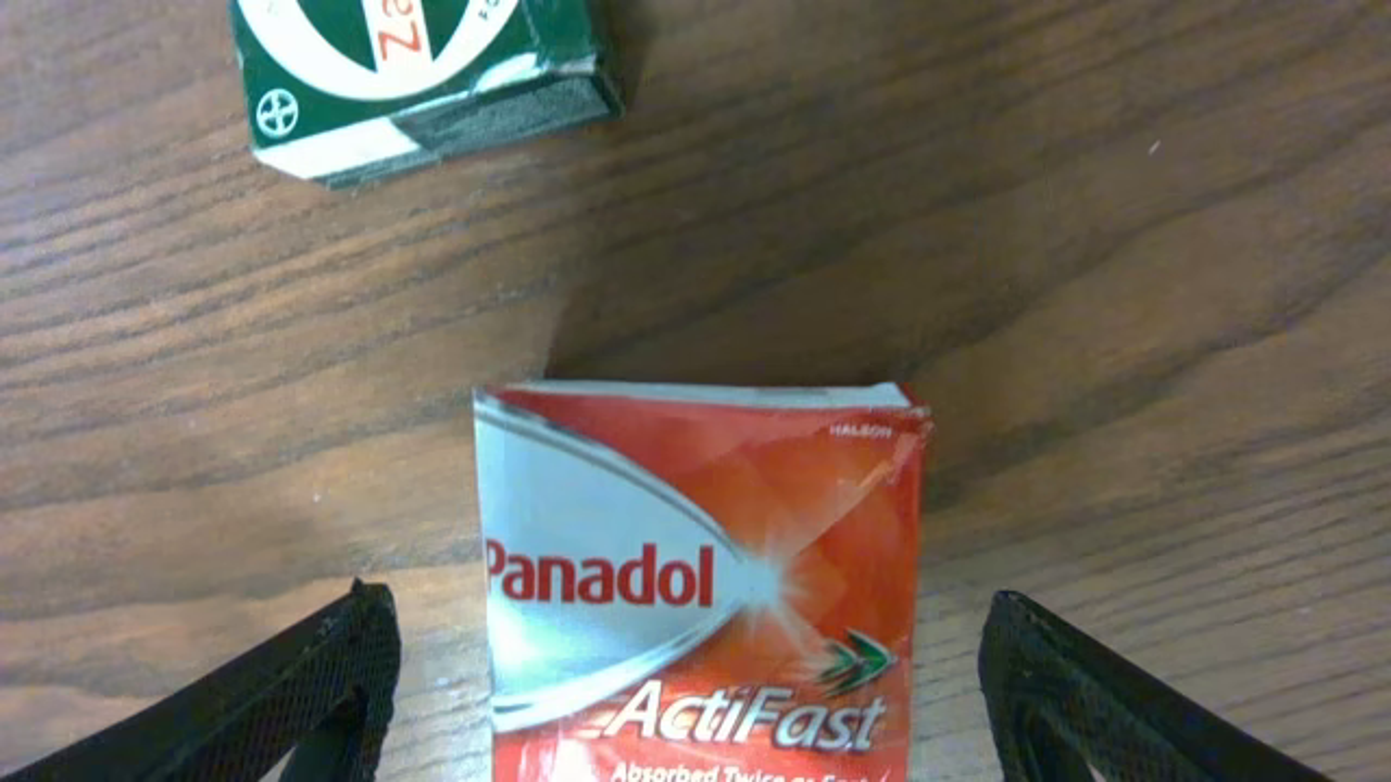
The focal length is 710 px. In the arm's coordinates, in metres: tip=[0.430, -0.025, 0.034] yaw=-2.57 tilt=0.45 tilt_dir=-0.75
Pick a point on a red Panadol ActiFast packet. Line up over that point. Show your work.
Red Panadol ActiFast packet: pixel (703, 509)
Where the gripper would land: (694, 627)
Offset right in the image ≈ 0.001 m
Offset up in the image ≈ 0.017 m
Image right, in the arm's axes = (cos(yaw), sin(yaw)) = (cos(-2.57), sin(-2.57)) = (-0.841, -0.541)
Image up, in the arm's axes = (-sin(yaw), cos(yaw)) = (0.541, -0.841)
Move = offset right × image right + offset up × image up = 0.001 × (-0.841, -0.541) + 0.017 × (0.541, -0.841) = (0.008, -0.015) m
Target = tip + move = (0.430, -0.025) + (0.008, -0.015) = (0.438, -0.040) m
Length of the move = √(0.008² + (-0.015)²) = 0.017 m
Lined up before the move (within 0.02 m)? 0.017 < 0.02, so yes
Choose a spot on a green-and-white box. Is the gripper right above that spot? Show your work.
Green-and-white box: pixel (394, 83)
Where the gripper would land: (694, 627)
Offset right in the image ≈ -0.052 m
Offset up in the image ≈ 0.086 m
Image right, in the arm's axes = (cos(yaw), sin(yaw)) = (cos(-2.57), sin(-2.57)) = (-0.841, -0.541)
Image up, in the arm's axes = (-sin(yaw), cos(yaw)) = (0.541, -0.841)
Move = offset right × image right + offset up × image up = -0.052 × (-0.841, -0.541) + 0.086 × (0.541, -0.841) = (0.090, -0.044) m
Target = tip + move = (0.430, -0.025) + (0.090, -0.044) = (0.520, -0.069) m
Length of the move = √(0.090² + (-0.044)²) = 0.100 m
Lined up (within 0.02 m)? 0.100 ≥ 0.02, so no
